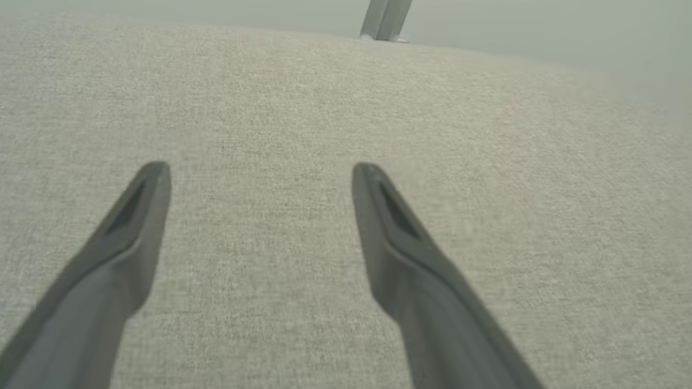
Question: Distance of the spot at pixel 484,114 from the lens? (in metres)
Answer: approximately 0.34 m

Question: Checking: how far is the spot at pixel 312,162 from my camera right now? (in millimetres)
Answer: approximately 257 mm

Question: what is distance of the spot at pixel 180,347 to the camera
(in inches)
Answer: approximately 7 in

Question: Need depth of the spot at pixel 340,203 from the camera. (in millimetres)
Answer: approximately 240 mm

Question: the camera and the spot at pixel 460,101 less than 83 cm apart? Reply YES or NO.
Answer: YES

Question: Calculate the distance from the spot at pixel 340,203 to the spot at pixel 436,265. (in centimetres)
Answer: approximately 16 cm

